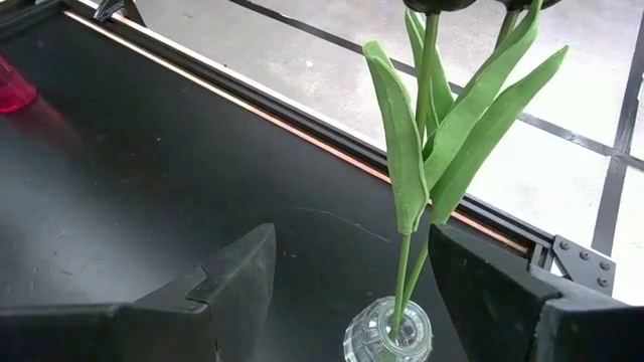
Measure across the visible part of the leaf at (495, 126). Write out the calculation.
Physical size ≈ 8.1 cm
Endpoints: (431, 213), (542, 63)
Size in pixels = sqrt((542 - 431)^2 + (213 - 63)^2) = 187 px
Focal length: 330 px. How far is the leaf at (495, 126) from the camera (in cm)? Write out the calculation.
Depth = focal length * physical size / size in pixels = 330 * 8.1 / 187 = 14.3 cm
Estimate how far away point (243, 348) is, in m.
0.07
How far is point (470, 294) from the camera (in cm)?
8.1
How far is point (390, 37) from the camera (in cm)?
201.5
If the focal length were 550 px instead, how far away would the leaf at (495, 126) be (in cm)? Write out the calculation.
Depth = focal length * physical size / size in pixels = 550 * 8.1 / 187 = 23.8 cm
